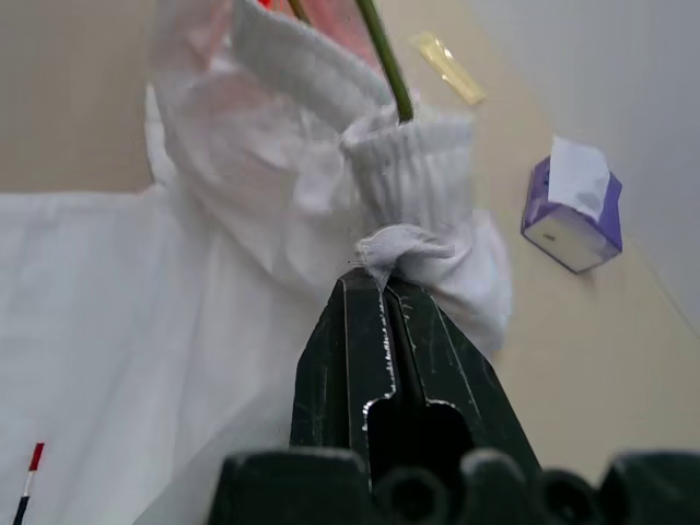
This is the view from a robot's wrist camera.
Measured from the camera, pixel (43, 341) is 23.1 cm away.
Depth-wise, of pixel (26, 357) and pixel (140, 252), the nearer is pixel (26, 357).
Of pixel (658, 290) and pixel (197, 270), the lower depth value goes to pixel (197, 270).
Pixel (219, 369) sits 25.5 cm from the camera.
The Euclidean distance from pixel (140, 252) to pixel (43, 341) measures 7.3 cm.
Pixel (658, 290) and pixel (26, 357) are 67.0 cm apart.
